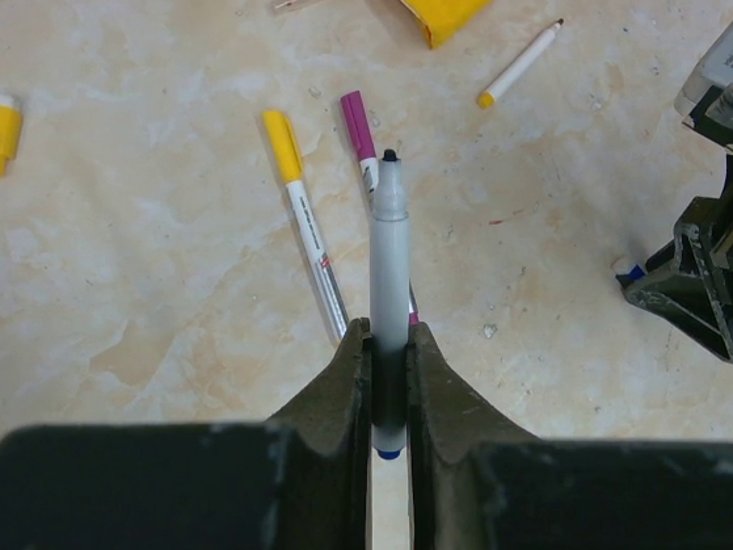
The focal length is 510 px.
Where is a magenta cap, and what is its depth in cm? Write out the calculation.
Position in the image: (350, 101)
Opposite edges: (349, 93), (365, 158)
Apparent size = sqrt((365 - 349)^2 + (158 - 93)^2) = 67 px
Physical size: about 3.8 cm
Distance = focal length * physical size / apparent size = 510 * 3.8 / 67 = 28.9 cm
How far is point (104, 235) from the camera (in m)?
0.268
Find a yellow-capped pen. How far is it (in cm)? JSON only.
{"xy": [281, 131], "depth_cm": 28.4}
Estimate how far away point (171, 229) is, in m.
0.276
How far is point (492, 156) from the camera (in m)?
0.324
